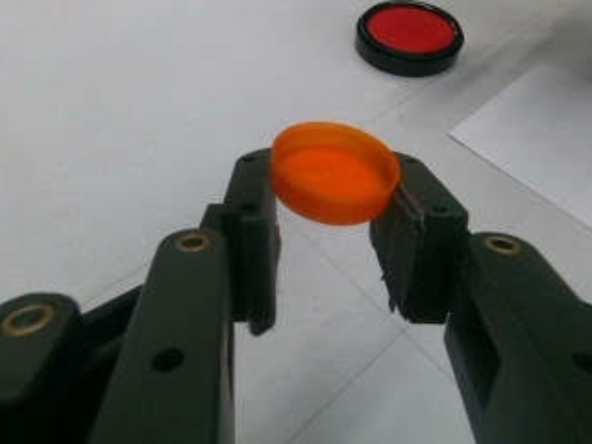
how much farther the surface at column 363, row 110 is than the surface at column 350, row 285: 2.5 inches
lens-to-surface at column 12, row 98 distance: 9.1 inches
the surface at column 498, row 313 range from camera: 2.6 inches
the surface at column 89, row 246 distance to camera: 7.0 inches
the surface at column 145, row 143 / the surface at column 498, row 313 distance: 7.7 inches
